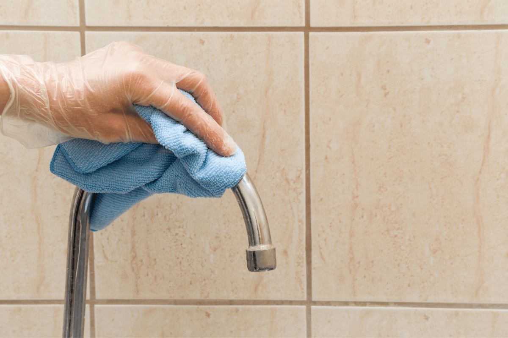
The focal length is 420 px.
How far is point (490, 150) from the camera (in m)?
0.427
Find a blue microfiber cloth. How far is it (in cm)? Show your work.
Location: (145, 168)
Opposite edges: (53, 173), (244, 160)
Size in the image = √((244 - 53)² + (173 - 160)²) = 191 px
Actual size ≈ 14.3 cm
Depth = focal length × actual size / size in the image = 420 × 14.3 / 191 = 31.4 cm
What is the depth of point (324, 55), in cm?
42.5
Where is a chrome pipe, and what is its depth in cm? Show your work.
Location: (81, 249)
Opposite edges: (67, 270), (267, 220)
Size in the image = √((267 - 67)² + (270 - 220)²) = 206 px
Actual size ≈ 17.8 cm
Depth = focal length × actual size / size in the image = 420 × 17.8 / 206 = 36.3 cm
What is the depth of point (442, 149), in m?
0.429
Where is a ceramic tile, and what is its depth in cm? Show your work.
Location: (218, 225)
Opposite edges: (183, 296), (265, 34)
Size in the image = √((265 - 183)² + (296 - 34)²) = 275 px
Actual size ≈ 29.2 cm
Depth = focal length × actual size / size in the image = 420 × 29.2 / 275 = 44.6 cm
